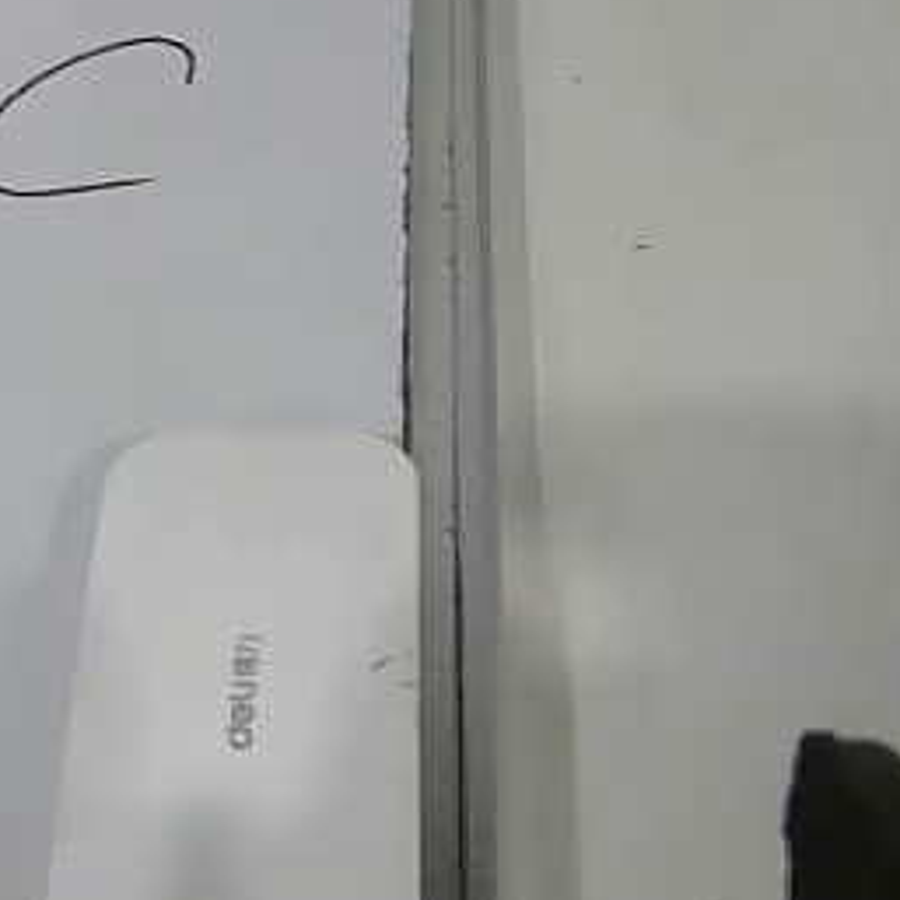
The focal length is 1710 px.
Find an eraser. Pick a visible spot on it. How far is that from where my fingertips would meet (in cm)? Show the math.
Where the fingertips would meet: pixel (376, 856), depth ≈ 12.1 cm
Eraser: pixel (236, 765), depth ≈ 29.0 cm
Ahead = object depth − fingertip depth = 29.0 − 12.1 = 16.9 cm
Right of the fingertips ≈ -2.5 cm
Down from the fingertips ≈ 2.0 cm
Distance = √(ahead² + right² + down²) = √(16.9² + (-2.5)² + 2.0²) = 17.2 cm
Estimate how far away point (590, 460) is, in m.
0.380
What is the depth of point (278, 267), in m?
0.400
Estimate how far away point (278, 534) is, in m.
0.319
